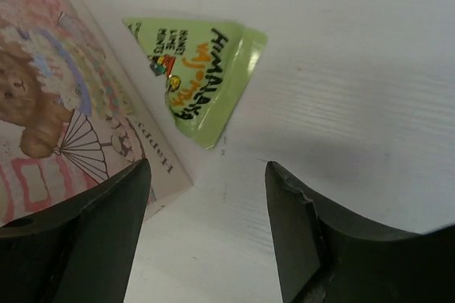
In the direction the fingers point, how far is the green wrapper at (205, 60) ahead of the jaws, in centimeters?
8.4 centimeters forward.

